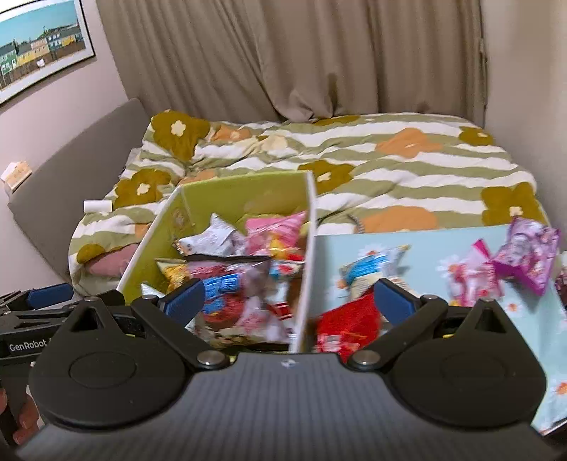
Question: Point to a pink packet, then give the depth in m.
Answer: 273,232, 0.38m

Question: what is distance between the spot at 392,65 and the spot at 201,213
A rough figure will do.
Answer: approximately 1.21m

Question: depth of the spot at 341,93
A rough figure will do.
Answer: approximately 1.18m

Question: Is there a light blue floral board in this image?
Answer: yep

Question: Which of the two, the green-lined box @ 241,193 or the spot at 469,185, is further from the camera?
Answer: the spot at 469,185

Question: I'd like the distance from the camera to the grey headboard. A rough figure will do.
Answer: approximately 0.88m

